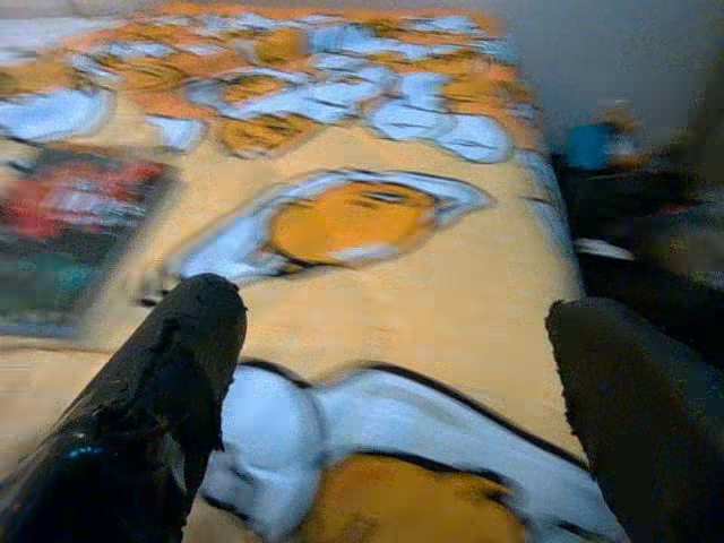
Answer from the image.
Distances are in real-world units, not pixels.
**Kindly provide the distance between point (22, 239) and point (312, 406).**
My estimate is 28.4 cm.

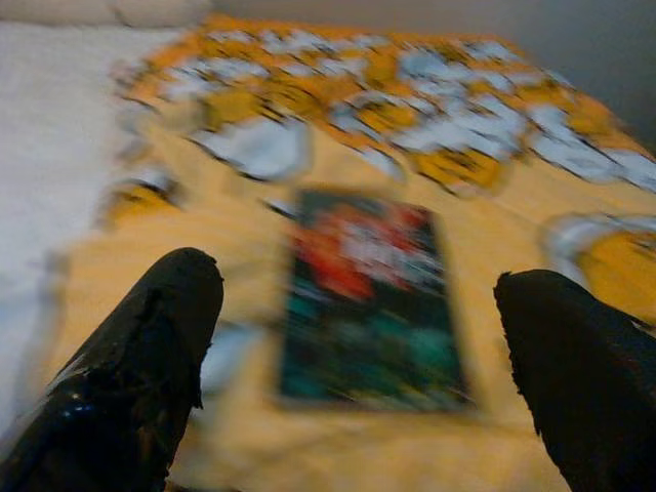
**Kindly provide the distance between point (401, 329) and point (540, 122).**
My estimate is 49.8 cm.

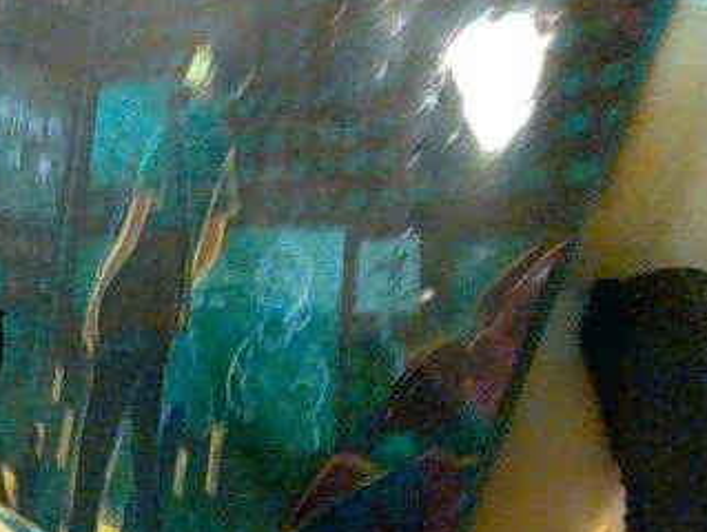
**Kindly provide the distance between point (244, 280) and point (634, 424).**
My estimate is 4.3 cm.

